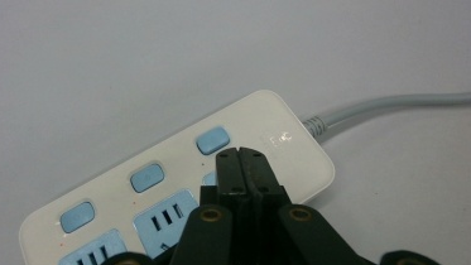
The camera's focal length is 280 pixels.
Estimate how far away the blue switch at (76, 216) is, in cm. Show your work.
Actual span ≈ 1.8 cm
Opposite edges: (61, 225), (92, 209)
Apparent span = √((92 − 61)² + (225 − 209)²) = 35 px
Depth = focal length × actual span / apparent span = 280 × 1.8 / 35 = 14.4 cm
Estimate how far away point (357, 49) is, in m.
0.21
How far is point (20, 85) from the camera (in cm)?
21.6
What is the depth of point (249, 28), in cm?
22.7
